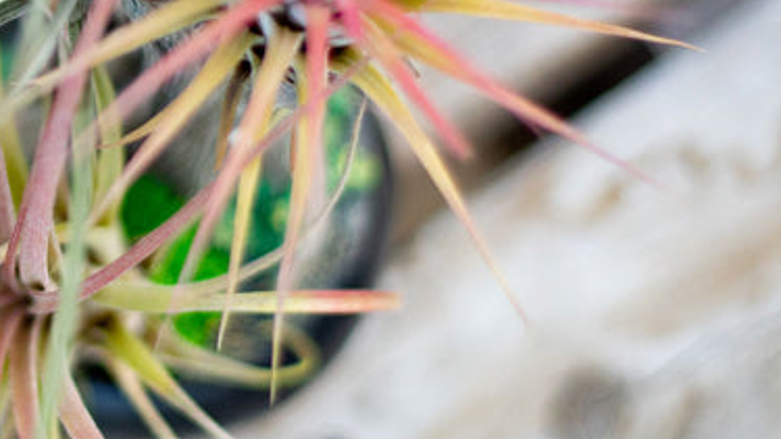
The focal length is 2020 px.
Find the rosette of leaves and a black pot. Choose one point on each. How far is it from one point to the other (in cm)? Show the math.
Rosette of leaves: pixel (19, 338), depth: about 25.9 cm
Black pot: pixel (319, 263), depth: about 32.6 cm
Offset in the image plane: about 4.6 cm
Depth offset = 32.6 - 25.9 = 6.7 cm
Distance = sqrt(offset in the image plane^2 + depth offset^2) = sqrt(4.6^2 + 6.7^2) = 8.1 cm
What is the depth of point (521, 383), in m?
0.34
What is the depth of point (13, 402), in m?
0.25
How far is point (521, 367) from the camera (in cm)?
34.1
